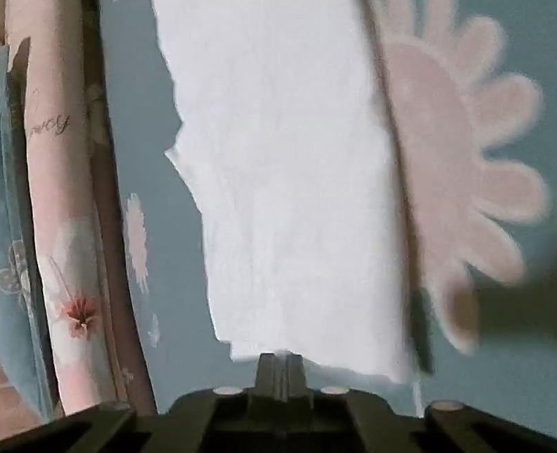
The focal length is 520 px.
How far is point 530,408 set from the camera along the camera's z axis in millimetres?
146

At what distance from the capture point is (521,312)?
0.147 m

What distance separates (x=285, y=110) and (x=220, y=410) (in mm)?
188

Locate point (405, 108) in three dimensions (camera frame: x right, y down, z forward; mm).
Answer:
(47, -44, 185)

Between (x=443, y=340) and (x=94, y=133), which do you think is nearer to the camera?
(x=443, y=340)

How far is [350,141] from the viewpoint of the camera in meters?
0.220

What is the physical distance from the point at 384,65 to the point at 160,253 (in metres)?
0.471

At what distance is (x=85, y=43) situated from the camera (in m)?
0.872

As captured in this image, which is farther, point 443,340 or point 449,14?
point 443,340

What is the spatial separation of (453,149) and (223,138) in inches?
8.29

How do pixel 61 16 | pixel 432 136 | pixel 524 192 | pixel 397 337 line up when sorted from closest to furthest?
1. pixel 524 192
2. pixel 432 136
3. pixel 397 337
4. pixel 61 16

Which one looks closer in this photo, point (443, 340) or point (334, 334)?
point (443, 340)

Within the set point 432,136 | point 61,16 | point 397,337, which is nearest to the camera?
point 432,136

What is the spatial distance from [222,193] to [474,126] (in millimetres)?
240

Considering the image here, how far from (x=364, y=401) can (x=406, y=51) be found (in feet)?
0.428

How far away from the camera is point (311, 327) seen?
0.885 feet

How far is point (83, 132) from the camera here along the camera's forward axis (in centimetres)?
85.1

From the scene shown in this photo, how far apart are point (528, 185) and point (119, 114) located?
27.68 inches

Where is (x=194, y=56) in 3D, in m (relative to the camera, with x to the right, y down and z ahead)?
(-0.065, -0.132, 0.383)

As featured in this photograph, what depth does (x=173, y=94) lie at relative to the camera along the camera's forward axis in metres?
0.466

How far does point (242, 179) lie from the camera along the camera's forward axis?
0.327 meters

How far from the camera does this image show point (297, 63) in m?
0.247

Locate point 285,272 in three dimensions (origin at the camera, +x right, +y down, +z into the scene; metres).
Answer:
(0.004, 0.025, 0.288)
